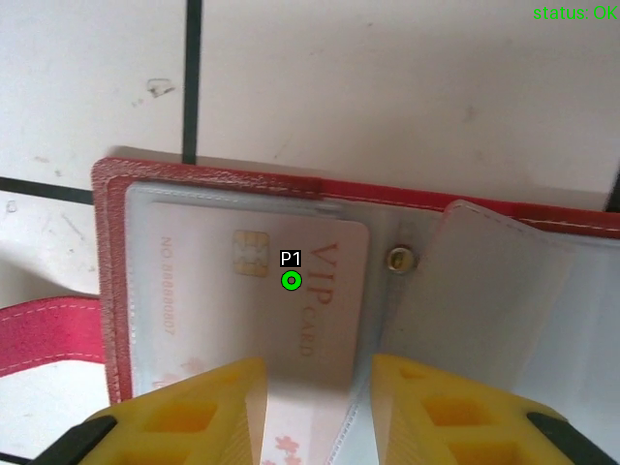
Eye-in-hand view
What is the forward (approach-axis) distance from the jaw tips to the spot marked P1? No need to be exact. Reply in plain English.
Around 1 centimetre forward.

